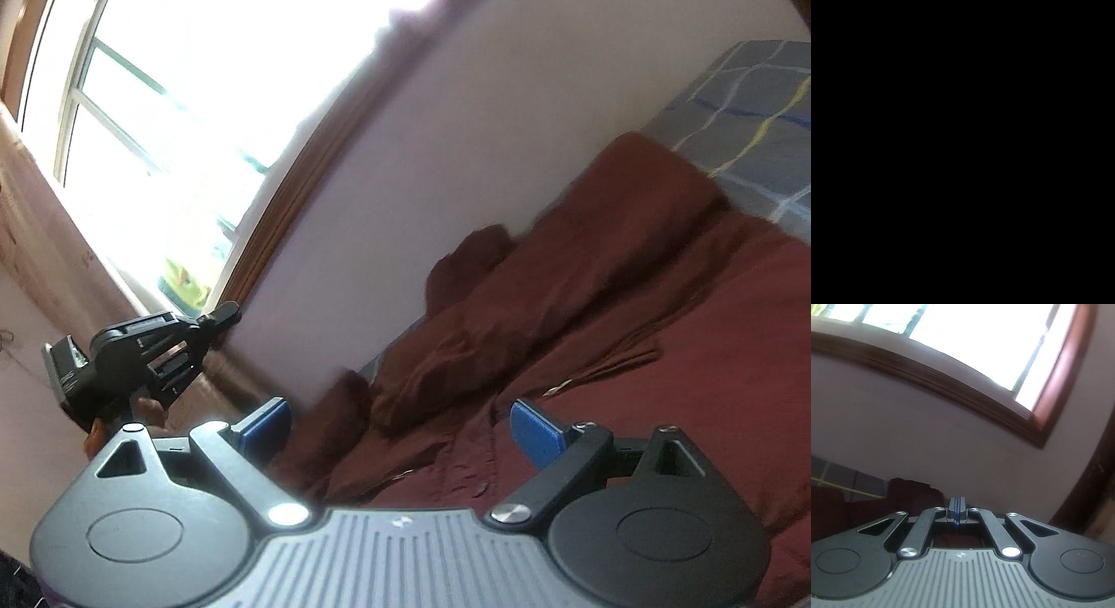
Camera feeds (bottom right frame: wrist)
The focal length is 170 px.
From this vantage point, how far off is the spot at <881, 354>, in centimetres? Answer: Looks like 41.9 centimetres.
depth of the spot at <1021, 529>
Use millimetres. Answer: Looks like 74 millimetres.
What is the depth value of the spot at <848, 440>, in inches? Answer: It's roughly 18.0 inches from the lens.
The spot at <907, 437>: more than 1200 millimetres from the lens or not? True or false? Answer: False.
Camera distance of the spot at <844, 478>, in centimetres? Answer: I'd say 46.6 centimetres.
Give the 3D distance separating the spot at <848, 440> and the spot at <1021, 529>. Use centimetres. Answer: Best guess: 54.8 centimetres.
